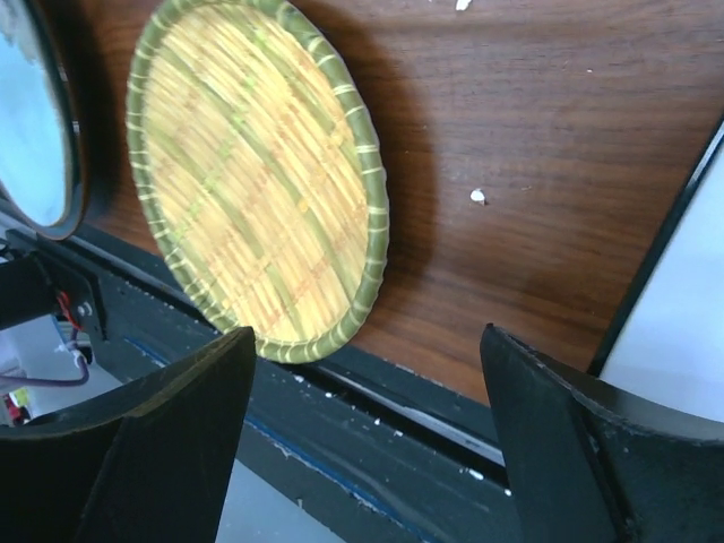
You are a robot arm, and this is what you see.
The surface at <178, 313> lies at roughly 33 centimetres from the camera.
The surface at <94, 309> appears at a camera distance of 41 centimetres.
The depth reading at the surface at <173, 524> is 9 centimetres.
